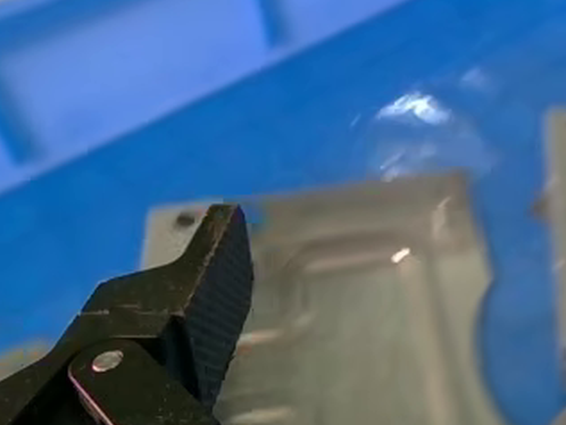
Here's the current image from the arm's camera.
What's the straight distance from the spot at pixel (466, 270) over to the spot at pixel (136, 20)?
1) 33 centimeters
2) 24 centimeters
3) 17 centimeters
3)
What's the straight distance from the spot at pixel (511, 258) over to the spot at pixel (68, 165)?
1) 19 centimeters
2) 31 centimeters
1)
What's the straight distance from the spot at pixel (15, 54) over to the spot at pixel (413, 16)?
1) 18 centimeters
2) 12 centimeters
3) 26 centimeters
1)
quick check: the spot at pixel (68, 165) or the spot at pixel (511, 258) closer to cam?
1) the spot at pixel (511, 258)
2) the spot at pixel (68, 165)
1)
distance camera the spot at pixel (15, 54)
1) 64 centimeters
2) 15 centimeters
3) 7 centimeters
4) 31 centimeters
4)
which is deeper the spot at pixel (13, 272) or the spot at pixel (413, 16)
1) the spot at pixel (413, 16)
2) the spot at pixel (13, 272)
1)
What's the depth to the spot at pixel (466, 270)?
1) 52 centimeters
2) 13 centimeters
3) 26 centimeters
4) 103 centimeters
3)
